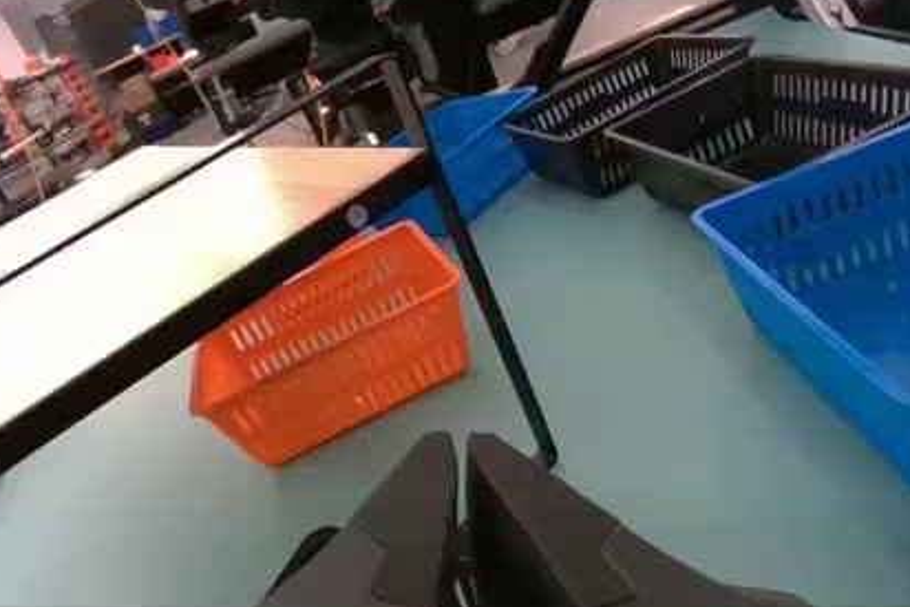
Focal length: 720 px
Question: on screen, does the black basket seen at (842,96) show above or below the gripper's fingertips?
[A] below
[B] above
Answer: B

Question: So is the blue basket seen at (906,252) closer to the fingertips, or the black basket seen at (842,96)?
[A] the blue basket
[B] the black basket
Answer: A

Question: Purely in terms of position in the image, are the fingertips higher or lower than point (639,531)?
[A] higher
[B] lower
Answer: A

